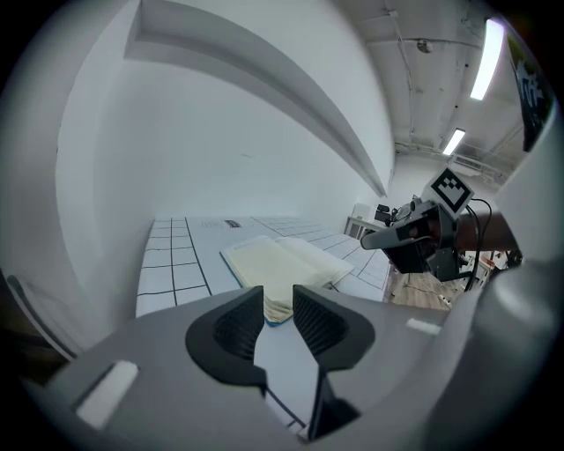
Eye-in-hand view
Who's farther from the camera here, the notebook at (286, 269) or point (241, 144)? Point (241, 144)
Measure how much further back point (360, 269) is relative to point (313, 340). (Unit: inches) 9.4 inches
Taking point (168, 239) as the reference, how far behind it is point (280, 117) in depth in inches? 11.8 inches
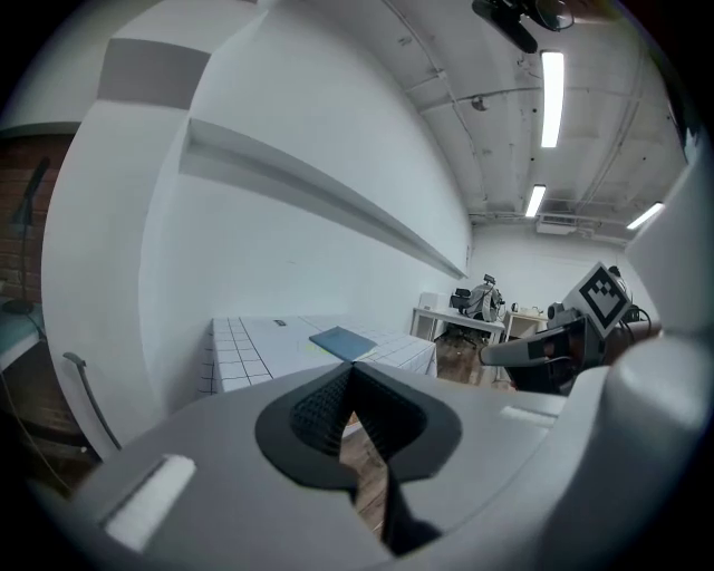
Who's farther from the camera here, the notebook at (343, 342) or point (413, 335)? Point (413, 335)
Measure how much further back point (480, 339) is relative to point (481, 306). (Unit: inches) 56.3 inches
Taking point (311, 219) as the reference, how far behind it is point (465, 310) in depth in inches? 33.4 inches
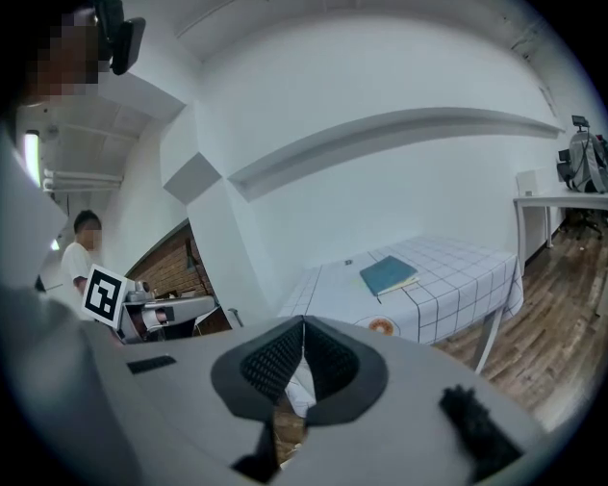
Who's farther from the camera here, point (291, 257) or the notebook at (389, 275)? Point (291, 257)
